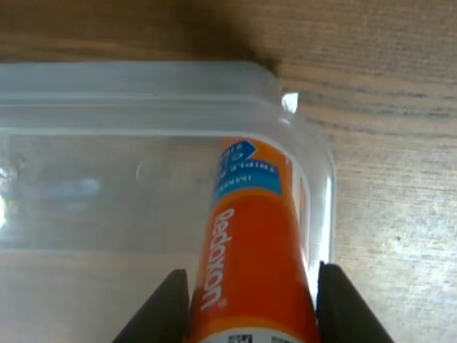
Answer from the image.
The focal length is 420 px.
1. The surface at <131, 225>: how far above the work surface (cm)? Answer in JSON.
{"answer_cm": 0.0}
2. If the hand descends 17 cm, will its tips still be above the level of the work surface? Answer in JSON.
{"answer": false}
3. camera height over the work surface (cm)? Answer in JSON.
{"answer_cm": 19.6}
